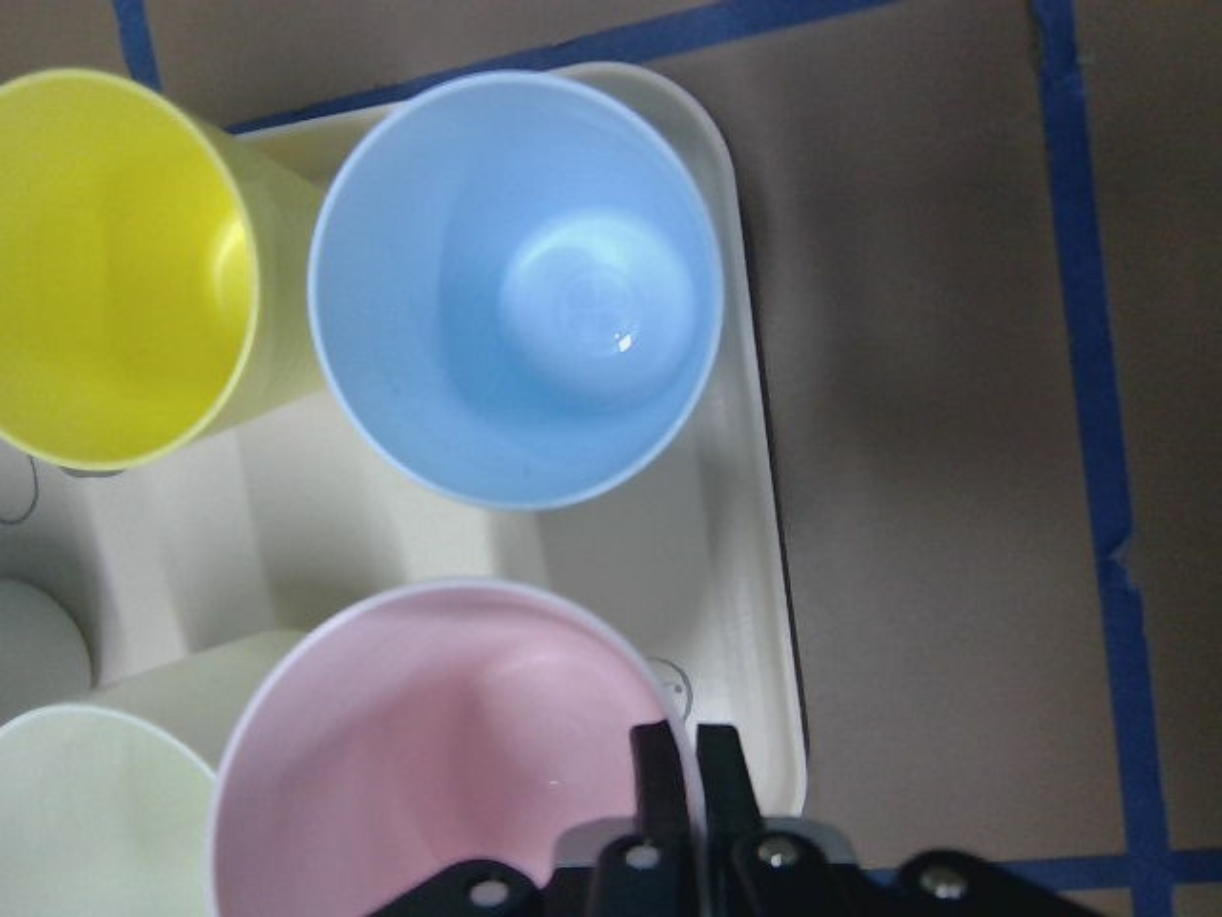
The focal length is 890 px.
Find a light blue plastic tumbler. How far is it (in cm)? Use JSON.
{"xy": [518, 289], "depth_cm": 23.5}
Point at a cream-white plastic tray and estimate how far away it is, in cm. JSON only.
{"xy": [762, 572], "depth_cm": 23.8}
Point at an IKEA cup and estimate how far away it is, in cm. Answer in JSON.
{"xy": [442, 784], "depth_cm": 20.7}
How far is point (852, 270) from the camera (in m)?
0.228
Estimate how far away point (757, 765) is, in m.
0.246
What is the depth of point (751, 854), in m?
0.112
